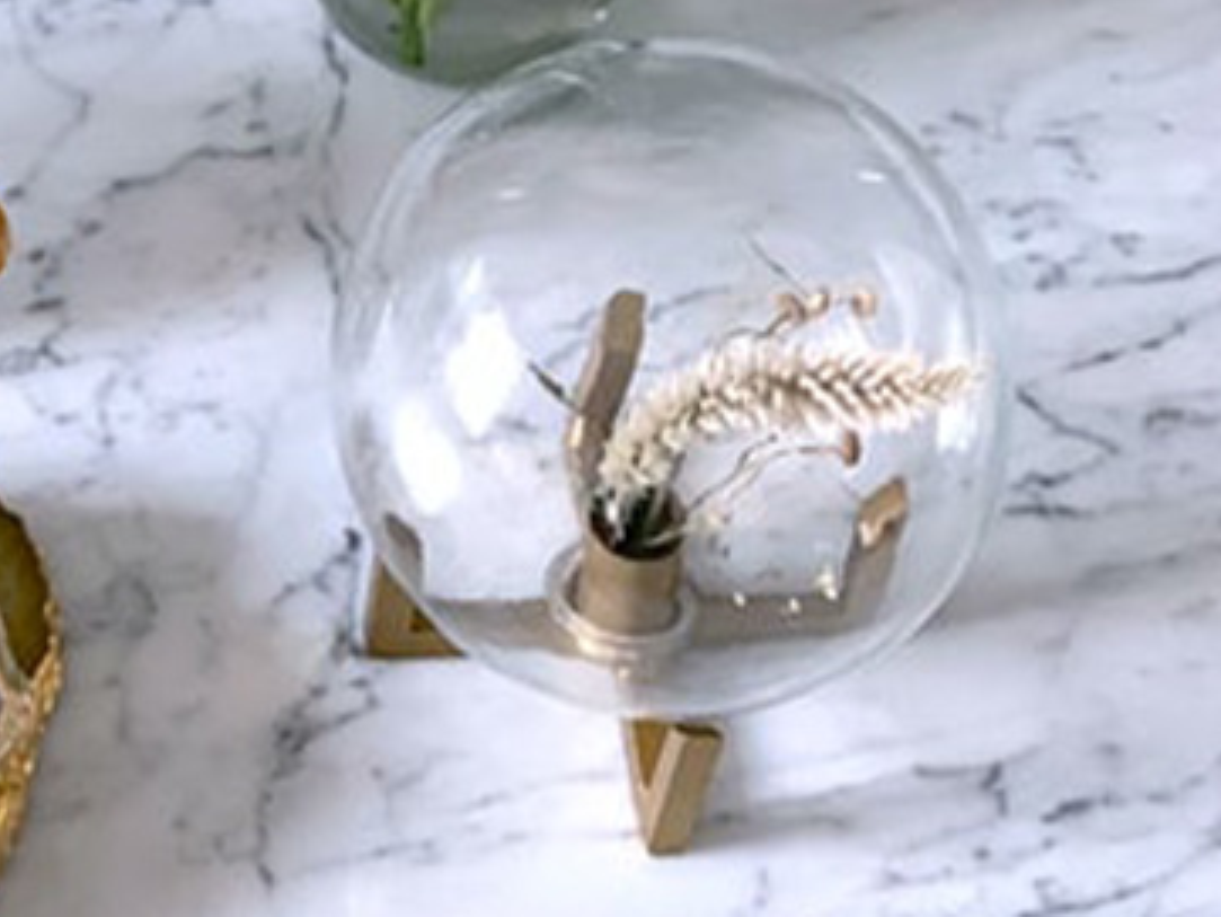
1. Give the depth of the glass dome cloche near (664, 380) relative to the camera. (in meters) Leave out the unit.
1.44
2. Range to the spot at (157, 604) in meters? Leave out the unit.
1.49
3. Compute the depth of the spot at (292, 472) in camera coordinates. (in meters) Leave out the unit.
1.52
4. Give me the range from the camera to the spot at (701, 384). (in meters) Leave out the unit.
1.41
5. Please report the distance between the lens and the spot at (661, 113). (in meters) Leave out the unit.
1.47
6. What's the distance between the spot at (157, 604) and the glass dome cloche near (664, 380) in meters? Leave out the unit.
0.14
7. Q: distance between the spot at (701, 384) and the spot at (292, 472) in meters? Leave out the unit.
0.14
